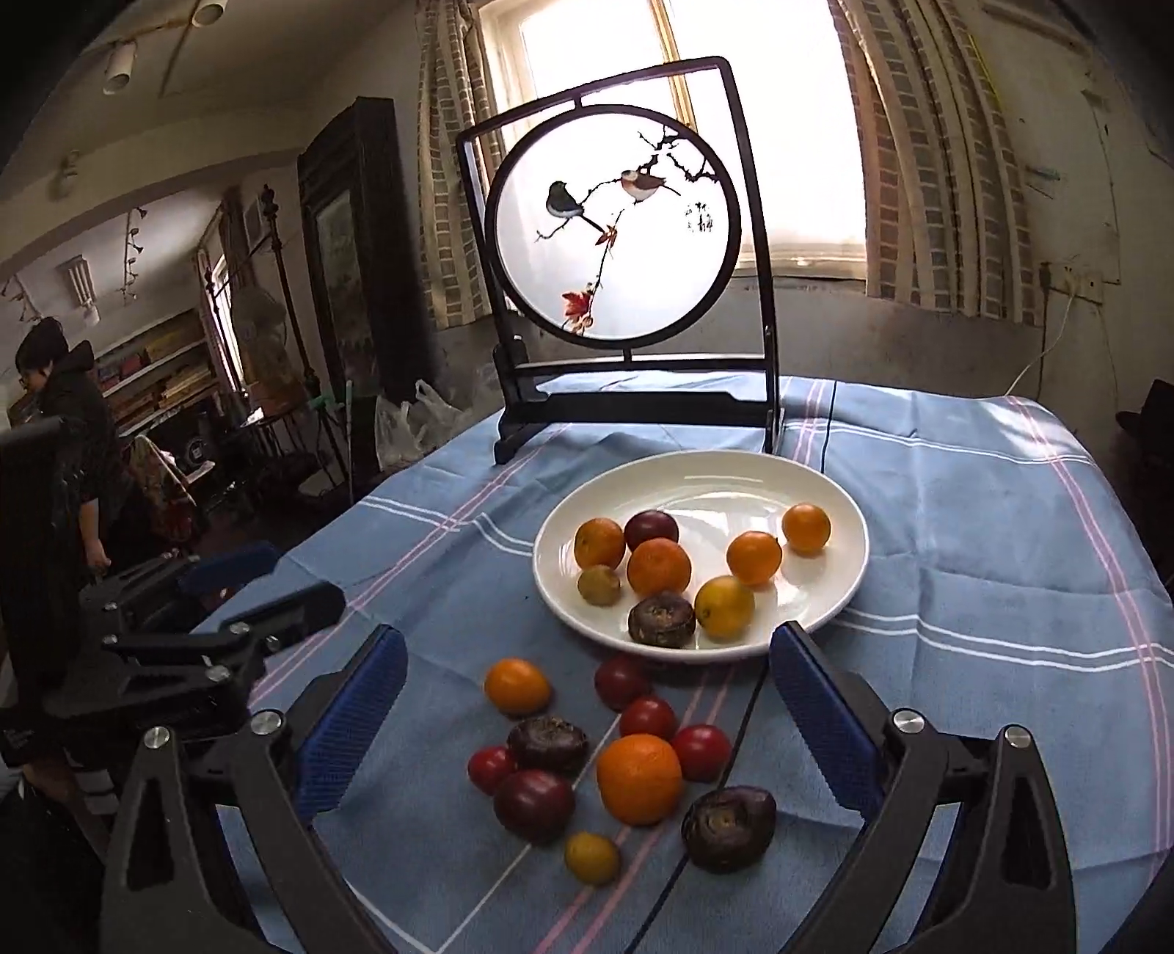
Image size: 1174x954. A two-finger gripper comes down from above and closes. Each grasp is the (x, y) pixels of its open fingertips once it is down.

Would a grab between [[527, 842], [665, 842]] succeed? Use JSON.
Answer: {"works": false, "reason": "blocked"}

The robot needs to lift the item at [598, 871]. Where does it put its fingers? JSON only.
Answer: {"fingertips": [[550, 868], [638, 854]]}

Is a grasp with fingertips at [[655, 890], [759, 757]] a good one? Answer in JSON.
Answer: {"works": true}

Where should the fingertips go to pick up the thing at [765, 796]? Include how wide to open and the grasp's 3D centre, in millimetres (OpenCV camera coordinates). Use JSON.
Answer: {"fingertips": [[678, 875], [767, 782]], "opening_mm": 65, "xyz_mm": [63, 153, 163]}

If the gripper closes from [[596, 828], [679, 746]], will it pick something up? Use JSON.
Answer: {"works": true}

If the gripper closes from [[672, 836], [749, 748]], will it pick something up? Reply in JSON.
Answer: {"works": false, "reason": "slips"}

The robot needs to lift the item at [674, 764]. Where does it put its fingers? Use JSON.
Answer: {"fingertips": [[571, 757], [723, 815]]}

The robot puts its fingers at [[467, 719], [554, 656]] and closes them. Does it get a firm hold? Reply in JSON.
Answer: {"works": true}

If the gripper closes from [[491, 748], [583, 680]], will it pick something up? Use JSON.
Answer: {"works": false, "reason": "slips"}

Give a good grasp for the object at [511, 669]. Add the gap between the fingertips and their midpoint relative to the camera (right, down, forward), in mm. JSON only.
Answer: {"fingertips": [[477, 715], [564, 676]], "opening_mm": 59, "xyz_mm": [-42, 119, 254]}

